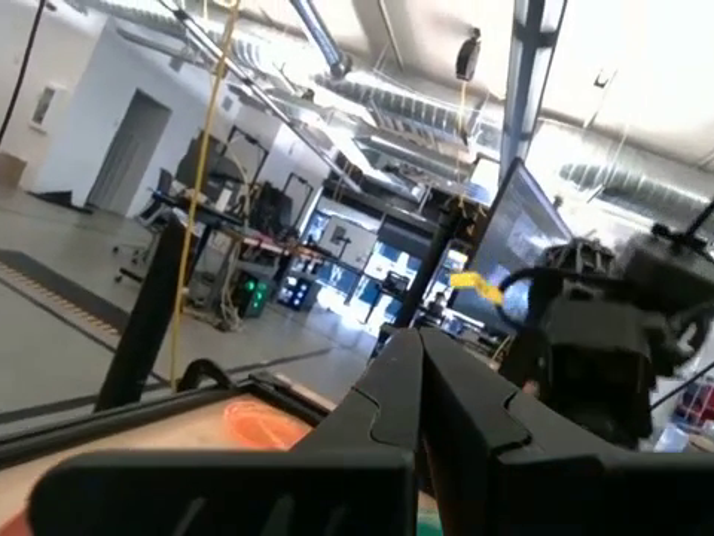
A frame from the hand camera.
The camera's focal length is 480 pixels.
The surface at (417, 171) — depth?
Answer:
585.2 cm
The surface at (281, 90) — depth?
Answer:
578.3 cm
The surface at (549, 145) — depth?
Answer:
425.9 cm
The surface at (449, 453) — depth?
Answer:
7.6 cm
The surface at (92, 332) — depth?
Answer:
340.8 cm
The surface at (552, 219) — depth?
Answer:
157.6 cm
